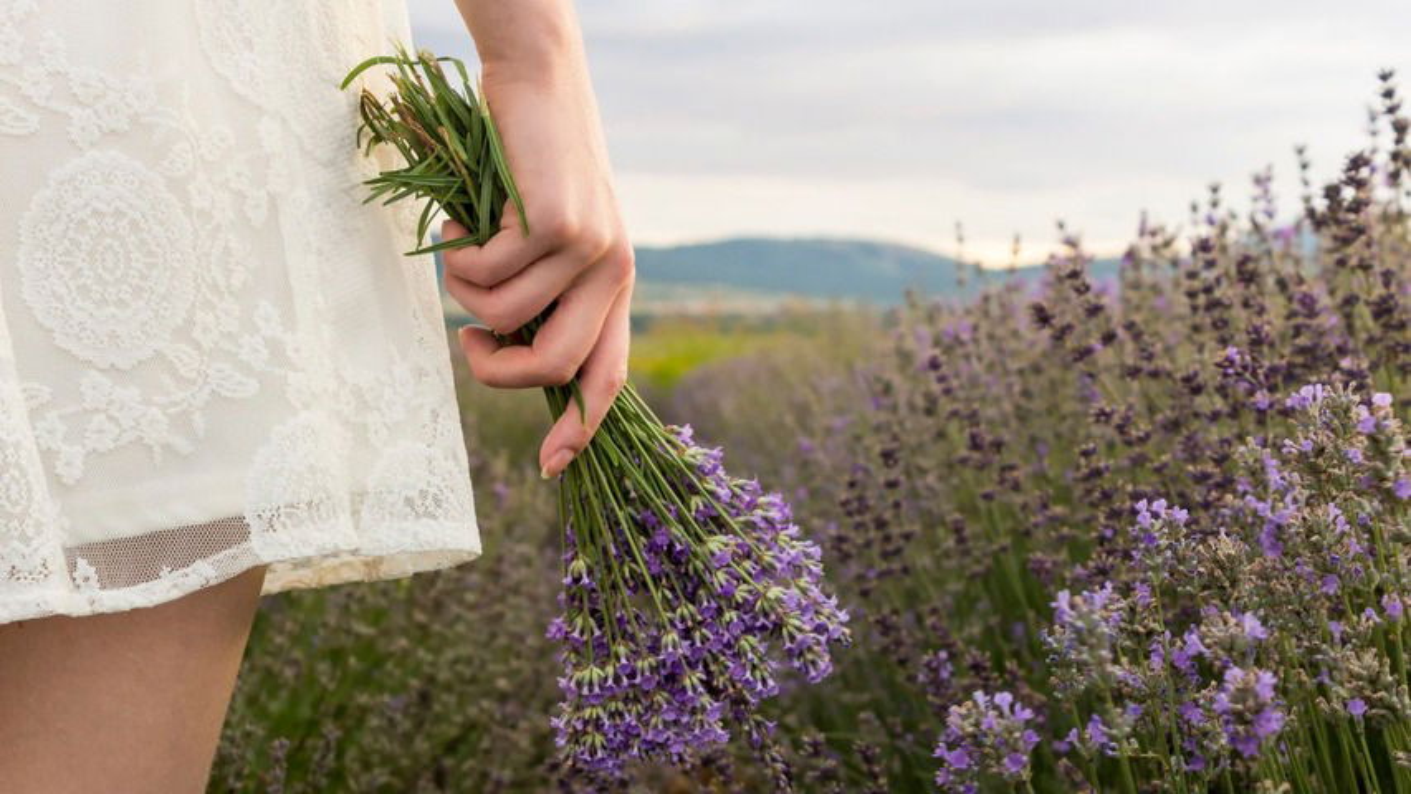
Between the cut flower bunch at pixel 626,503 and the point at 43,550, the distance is 28.0 centimetres.
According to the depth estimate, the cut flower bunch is 100.9 centimetres from the camera.
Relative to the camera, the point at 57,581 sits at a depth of 81.3 centimetres.
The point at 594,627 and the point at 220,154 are 27.3 centimetres apart.
